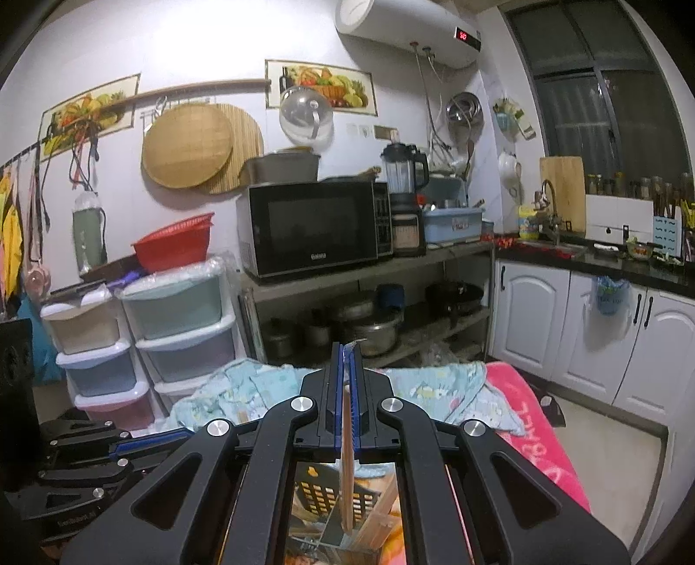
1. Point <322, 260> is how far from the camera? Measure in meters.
0.795 m
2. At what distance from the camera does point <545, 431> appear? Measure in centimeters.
33.7 cm
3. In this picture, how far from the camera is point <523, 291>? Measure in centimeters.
111.4 cm
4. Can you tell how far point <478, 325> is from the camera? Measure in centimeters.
135.2 cm
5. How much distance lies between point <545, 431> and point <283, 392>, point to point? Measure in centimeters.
54.4 cm
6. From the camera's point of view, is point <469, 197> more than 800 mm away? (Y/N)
Y
